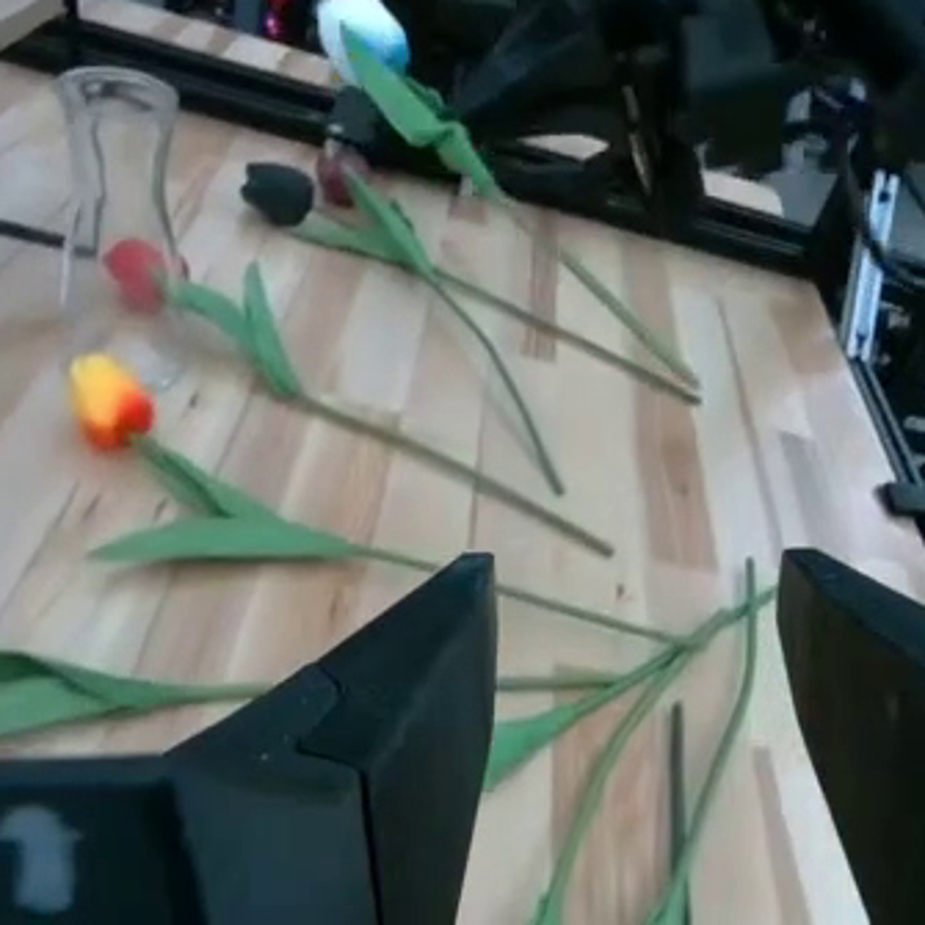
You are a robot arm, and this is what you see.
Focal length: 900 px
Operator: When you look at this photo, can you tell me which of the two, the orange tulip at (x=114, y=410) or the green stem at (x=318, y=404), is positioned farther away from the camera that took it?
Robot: The green stem.
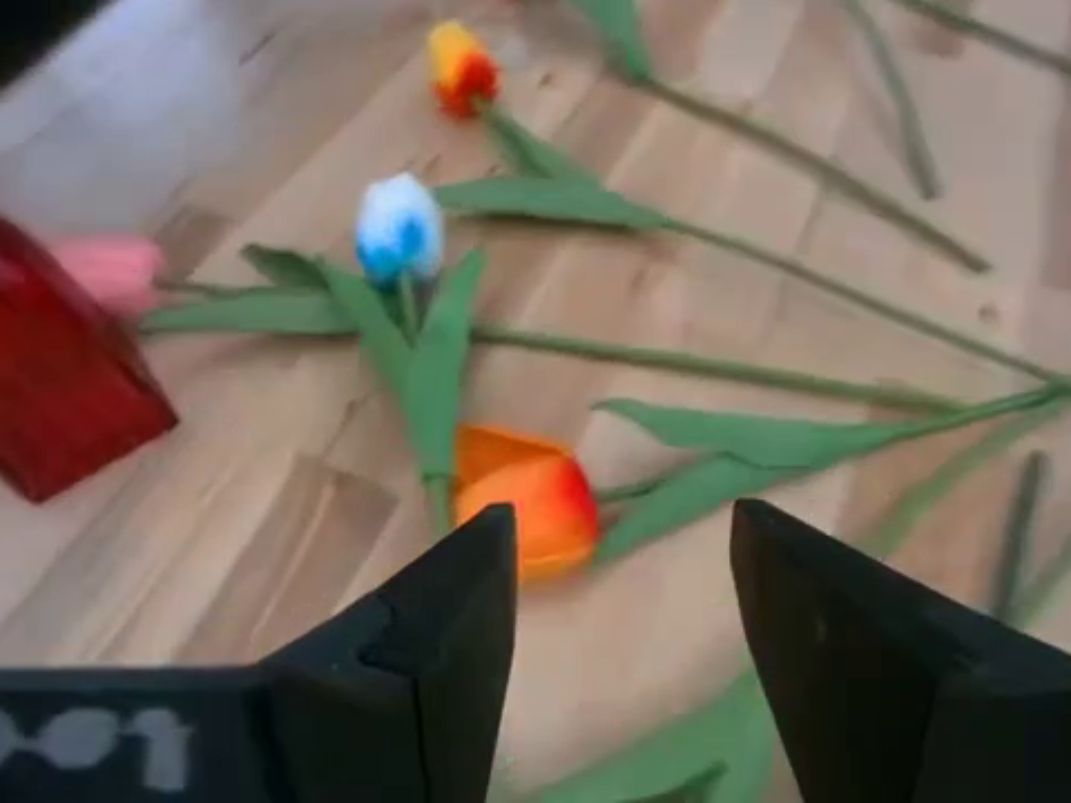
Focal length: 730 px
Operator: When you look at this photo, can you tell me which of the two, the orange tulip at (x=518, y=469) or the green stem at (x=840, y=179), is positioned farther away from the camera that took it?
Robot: The green stem.
